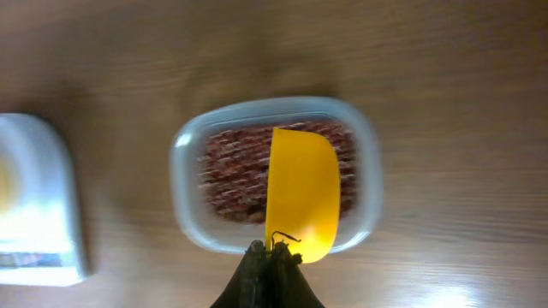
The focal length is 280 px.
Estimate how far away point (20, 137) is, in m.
0.322
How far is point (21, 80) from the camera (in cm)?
36.6
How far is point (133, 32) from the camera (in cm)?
31.9
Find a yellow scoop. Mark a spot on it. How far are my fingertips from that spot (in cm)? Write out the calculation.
Where the fingertips would meet: at (271, 255), depth ~ 9.5 cm
Yellow scoop: at (303, 201), depth ~ 10.8 cm
Forward = object depth - fingertip depth = 10.8 - 9.5 = 1.3 cm
Right of the fingertips ~ 1.3 cm
Down from the fingertips ~ -1.6 cm
Total distance = sqrt(forward**2 + right**2 + down**2) = sqrt(1.3**2 + 1.3**2 + (-1.6)**2) = 2.4 cm
